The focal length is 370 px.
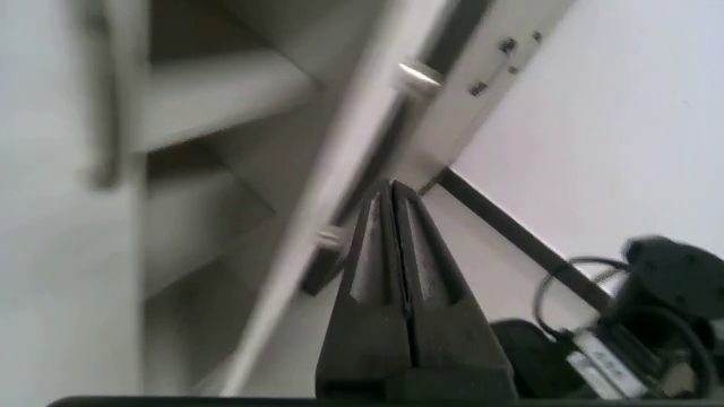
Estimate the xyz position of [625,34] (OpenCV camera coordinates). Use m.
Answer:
(0.562, -0.366, 0.744)

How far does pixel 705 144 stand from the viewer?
29.83 inches

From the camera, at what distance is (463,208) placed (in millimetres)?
1107

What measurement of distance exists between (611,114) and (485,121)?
0.283 m

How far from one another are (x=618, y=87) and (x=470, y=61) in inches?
21.08

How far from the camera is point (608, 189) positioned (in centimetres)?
88.9

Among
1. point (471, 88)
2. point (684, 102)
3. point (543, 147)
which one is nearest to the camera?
point (471, 88)

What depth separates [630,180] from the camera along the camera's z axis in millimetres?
855

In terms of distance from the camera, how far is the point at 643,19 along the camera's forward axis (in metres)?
0.721

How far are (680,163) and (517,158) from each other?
34.4cm

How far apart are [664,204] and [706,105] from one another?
229mm

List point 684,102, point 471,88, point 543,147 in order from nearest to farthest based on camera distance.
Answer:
point 471,88
point 684,102
point 543,147

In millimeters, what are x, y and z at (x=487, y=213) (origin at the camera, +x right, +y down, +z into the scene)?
(385, 12, 1077)

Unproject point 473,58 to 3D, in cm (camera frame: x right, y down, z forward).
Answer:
(15.5, -20.1, 48.1)

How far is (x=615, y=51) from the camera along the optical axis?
76.3 centimetres

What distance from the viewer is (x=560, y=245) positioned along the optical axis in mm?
1011

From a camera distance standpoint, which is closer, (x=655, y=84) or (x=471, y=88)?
(x=471, y=88)

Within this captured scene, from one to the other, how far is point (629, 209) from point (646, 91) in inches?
11.23

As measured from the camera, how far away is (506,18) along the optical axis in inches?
18.34

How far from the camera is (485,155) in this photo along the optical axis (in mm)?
1009

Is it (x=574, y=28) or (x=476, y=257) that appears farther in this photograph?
(x=476, y=257)

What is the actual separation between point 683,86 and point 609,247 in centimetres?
41.3
